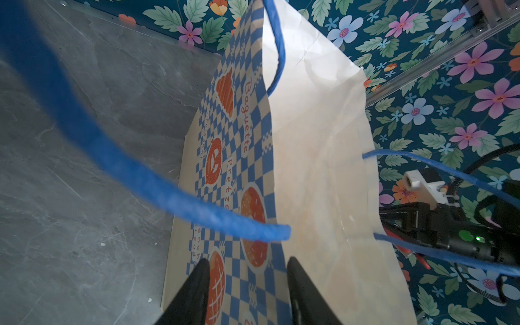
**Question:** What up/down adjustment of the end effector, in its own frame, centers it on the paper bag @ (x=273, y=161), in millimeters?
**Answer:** Shift 51 mm up.

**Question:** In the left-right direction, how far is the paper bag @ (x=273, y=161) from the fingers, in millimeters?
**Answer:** Around 12 mm to the right.

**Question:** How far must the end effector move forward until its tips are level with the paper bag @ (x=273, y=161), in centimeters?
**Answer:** 1.4 cm.

